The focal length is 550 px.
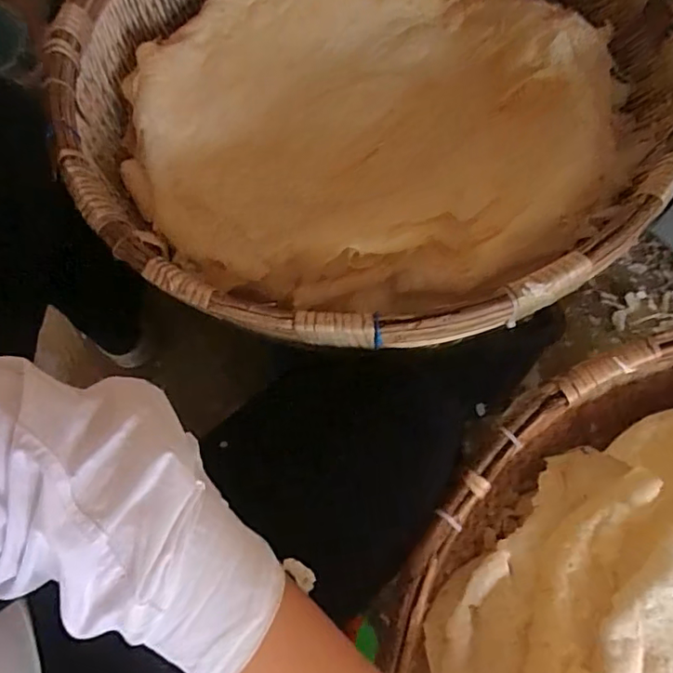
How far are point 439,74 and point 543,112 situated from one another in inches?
6.57

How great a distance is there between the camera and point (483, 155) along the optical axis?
0.632 metres

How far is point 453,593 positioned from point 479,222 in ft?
1.172

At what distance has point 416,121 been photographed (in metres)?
0.705

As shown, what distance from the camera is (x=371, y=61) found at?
751 mm

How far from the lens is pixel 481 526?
0.522 m

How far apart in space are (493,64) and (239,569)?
653mm

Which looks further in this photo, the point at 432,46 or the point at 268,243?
the point at 432,46

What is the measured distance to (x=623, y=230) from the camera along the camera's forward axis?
0.454 meters

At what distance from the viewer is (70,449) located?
241mm

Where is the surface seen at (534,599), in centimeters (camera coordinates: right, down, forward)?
(15.4, 20.3, 45.0)

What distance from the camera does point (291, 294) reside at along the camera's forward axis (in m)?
0.568

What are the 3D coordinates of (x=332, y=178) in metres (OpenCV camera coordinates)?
(-0.005, -0.199, 0.677)

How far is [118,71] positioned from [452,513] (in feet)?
2.241

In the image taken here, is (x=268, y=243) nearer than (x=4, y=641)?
No

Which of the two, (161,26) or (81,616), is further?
(161,26)

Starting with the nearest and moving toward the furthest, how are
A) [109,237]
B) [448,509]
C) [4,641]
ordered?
[4,641] < [448,509] < [109,237]

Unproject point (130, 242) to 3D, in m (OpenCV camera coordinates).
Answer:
(-0.191, -0.088, 0.500)

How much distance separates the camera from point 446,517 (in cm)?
42.0

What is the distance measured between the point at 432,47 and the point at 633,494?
1.984ft

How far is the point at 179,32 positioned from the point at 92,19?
12.4cm

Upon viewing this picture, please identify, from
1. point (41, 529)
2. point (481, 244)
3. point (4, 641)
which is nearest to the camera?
point (41, 529)

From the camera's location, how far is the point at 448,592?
50.2 centimetres
